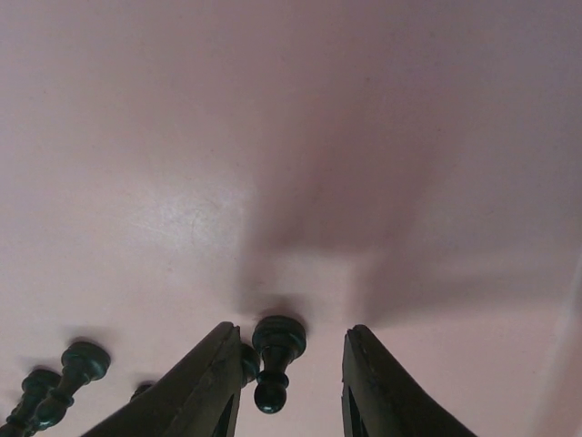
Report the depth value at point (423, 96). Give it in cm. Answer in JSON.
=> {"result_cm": 7}
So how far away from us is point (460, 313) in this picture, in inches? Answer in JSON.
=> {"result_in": 4}
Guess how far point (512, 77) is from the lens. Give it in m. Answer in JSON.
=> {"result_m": 0.06}
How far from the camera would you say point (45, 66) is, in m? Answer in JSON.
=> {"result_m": 0.07}
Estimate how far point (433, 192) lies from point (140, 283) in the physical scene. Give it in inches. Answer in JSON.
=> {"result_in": 3}
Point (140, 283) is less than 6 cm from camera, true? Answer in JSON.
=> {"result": false}
